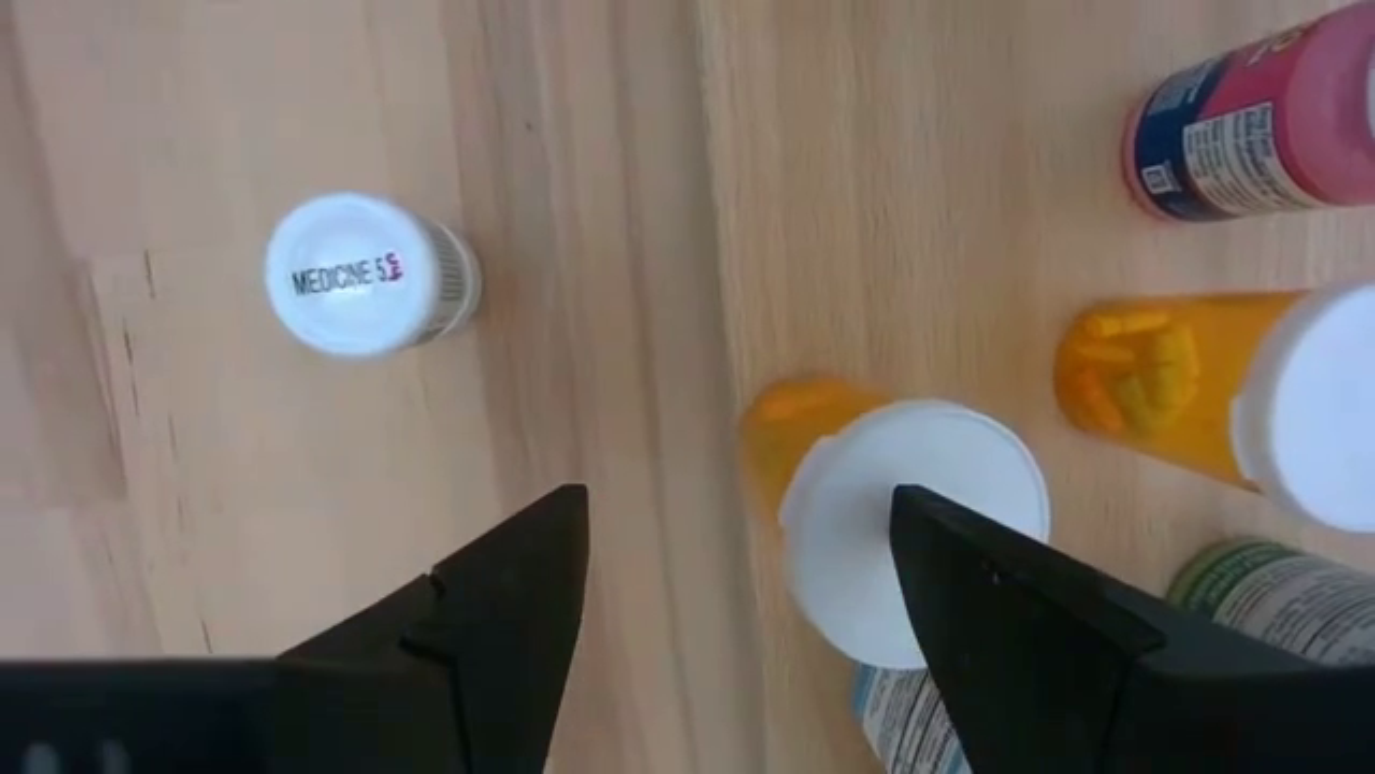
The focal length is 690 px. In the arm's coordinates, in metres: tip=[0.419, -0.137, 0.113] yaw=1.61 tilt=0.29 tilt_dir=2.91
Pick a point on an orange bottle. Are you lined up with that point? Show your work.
Orange bottle: pixel (858, 534)
Where the gripper would land: (690, 419)
Error right in the picture ≈ 0.018 m
Error up in the picture ≈ -0.005 m
Picture right, in the arm's axes = (cos(yaw), sin(yaw)) = (cos(1.61), sin(1.61)) = (-0.039, 0.999)
Picture up, in the arm's axes = (-sin(yaw), cos(yaw)) = (-0.999, -0.039)
Move = error right × picture right + error up × picture up = 0.018 × (-0.039, 0.999) + (-0.005) × (-0.999, -0.039) = (0.004, 0.018) m
New position = tip + move = (0.419, -0.137) + (0.004, 0.018) = (0.423, -0.119) m
Length of the move = √(0.004² + 0.018²) = 0.018 m
Lined up (within 0.02 m)? 0.018 < 0.02, so yes
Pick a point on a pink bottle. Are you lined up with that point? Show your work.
Pink bottle: pixel (1245, 119)
Where the gripper would land: (690, 419)
Error right in the picture ≈ 0.107 m
Error up in the picture ≈ 0.071 m
Picture right, in the arm's axes = (cos(yaw), sin(yaw)) = (cos(1.61), sin(1.61)) = (-0.039, 0.999)
Picture up, in the arm's axes = (-sin(yaw), cos(yaw)) = (-0.999, -0.039)
Move = error right × picture right + error up × picture up = 0.107 × (-0.039, 0.999) + 0.071 × (-0.999, -0.039) = (-0.075, 0.104) m
New position = tip + move = (0.419, -0.137) + (-0.075, 0.104) = (0.344, -0.033) m
Length of the move = √((-0.075)² + 0.104²) = 0.128 m
Lined up (within 0.02 m)? 0.128 ≥ 0.02, so no
